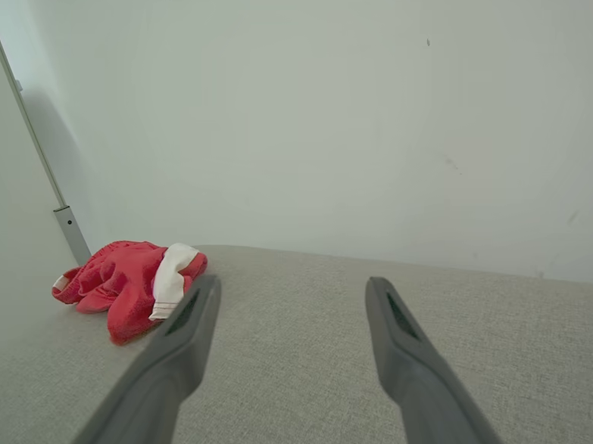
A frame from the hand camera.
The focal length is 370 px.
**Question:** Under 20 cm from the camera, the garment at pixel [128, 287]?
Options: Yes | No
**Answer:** No

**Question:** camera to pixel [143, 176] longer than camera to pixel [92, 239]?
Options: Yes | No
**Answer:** No

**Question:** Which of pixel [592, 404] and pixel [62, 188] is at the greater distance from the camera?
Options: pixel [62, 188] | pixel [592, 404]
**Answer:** pixel [62, 188]

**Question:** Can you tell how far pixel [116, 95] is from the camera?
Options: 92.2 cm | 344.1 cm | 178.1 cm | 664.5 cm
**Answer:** 92.2 cm

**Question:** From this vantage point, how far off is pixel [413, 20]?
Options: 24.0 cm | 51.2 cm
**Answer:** 51.2 cm

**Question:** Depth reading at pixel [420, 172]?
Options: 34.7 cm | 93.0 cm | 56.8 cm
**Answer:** 56.8 cm

